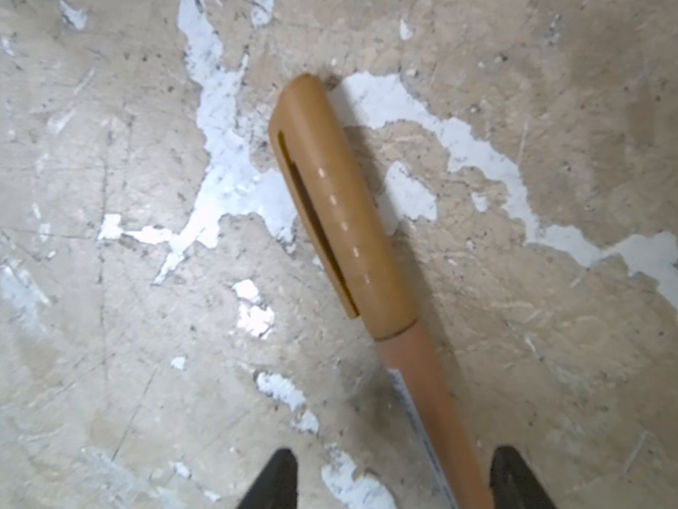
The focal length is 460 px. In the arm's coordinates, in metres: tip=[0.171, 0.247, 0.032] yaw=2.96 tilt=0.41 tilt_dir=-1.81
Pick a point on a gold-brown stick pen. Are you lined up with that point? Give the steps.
Gold-brown stick pen: at (440, 412)
Where the gripper would land: (390, 419)
Error right in the image: about 0.011 m
Error up in the image: about 0.006 m
Image right, in the arm's axes = (cos(yaw), sin(yaw)) = (cos(2.96), sin(2.96)) = (-0.984, 0.181)
Image up, in the arm's axes = (-sin(yaw), cos(yaw)) = (-0.181, -0.984)
Move = error right * image right + error up * image up = 0.011 * (-0.984, 0.181) + 0.006 * (-0.181, -0.984) = (-0.012, -0.004) m
Goal = tip + move = (0.171, 0.247) + (-0.012, -0.004) = (0.159, 0.243) m
Length of the move = sqrt((-0.012)^2 + (-0.004)^2) = 0.013 m
Lined up (within 0.02 m)? 0.013 < 0.02, so yes
